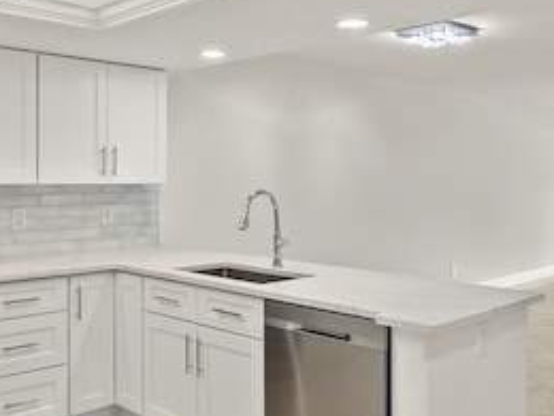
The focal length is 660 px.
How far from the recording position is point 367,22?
3260 millimetres

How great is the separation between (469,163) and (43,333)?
18.9 feet

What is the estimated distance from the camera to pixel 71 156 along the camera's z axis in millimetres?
3992

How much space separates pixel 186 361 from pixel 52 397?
2.68 ft

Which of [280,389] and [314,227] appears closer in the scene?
[280,389]

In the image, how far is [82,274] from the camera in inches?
145

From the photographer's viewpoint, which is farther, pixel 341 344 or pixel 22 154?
pixel 22 154

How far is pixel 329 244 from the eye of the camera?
5993 millimetres

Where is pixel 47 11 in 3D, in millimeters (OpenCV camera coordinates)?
(-1103, -942, 3104)

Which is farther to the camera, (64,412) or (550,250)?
(550,250)

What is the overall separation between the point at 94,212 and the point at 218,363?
1705mm

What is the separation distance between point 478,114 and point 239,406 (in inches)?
234

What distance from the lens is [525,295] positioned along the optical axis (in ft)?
9.56

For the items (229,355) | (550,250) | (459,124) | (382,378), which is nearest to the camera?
(382,378)

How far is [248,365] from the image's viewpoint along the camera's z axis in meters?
3.09

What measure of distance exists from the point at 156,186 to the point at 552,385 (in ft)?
10.3

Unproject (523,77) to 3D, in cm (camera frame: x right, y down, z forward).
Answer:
(247, -132, 675)

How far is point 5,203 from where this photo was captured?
4.04 meters

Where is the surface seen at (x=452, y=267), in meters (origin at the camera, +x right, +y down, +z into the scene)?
(1.99, 0.67, 7.66)

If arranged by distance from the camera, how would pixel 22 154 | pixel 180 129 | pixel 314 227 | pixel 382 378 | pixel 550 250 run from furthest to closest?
pixel 550 250 > pixel 314 227 > pixel 180 129 > pixel 22 154 > pixel 382 378

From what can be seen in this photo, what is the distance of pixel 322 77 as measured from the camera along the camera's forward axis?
593 cm

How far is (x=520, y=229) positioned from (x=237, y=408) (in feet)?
22.5

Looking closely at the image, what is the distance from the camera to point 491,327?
2712 millimetres
